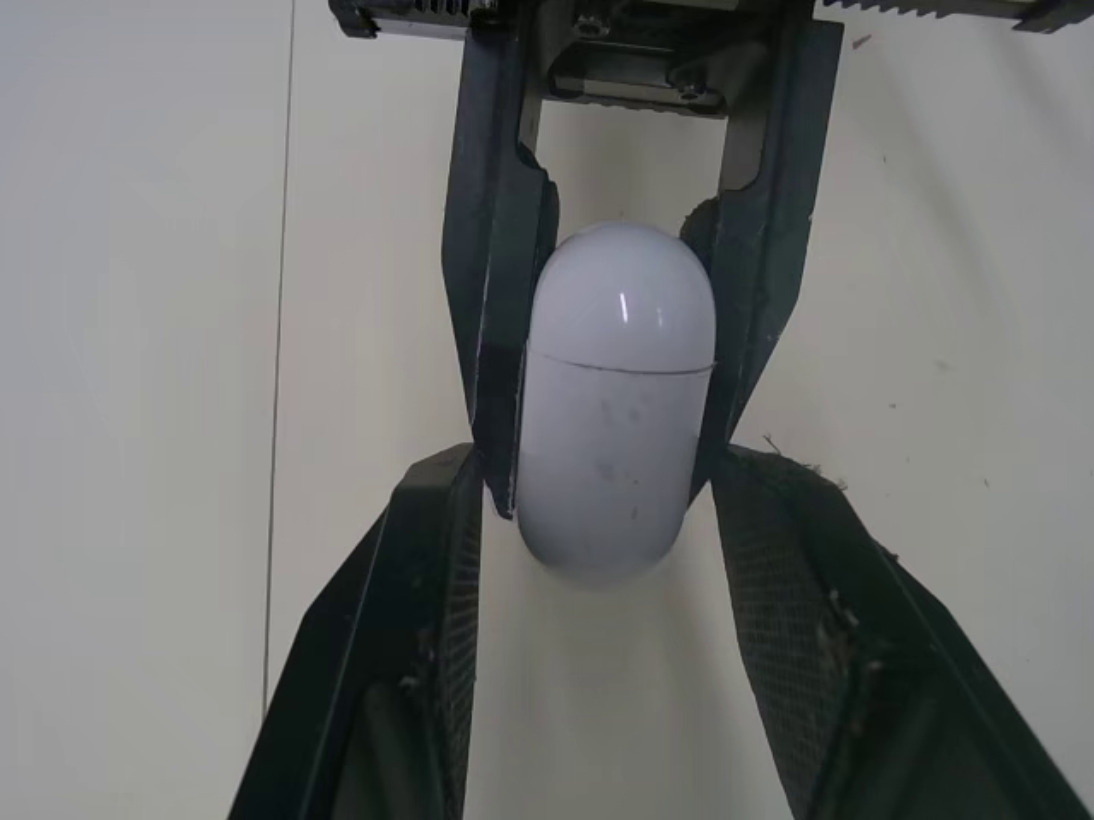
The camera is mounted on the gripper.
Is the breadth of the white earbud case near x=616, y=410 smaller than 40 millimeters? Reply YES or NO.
YES
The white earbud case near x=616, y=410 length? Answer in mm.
I'd say 44 millimeters.
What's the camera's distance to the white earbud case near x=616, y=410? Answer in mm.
About 78 millimeters from the camera.
